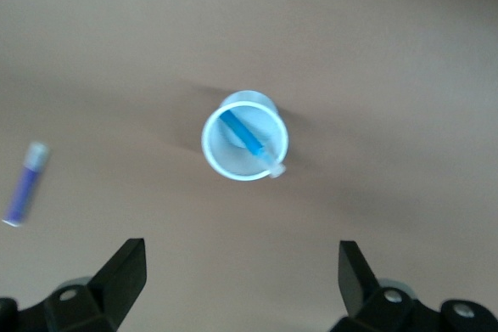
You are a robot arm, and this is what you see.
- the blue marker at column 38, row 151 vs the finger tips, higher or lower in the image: higher
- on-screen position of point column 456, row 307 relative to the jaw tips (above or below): below
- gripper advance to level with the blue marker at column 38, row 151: 0.282m
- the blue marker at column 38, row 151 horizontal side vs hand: left
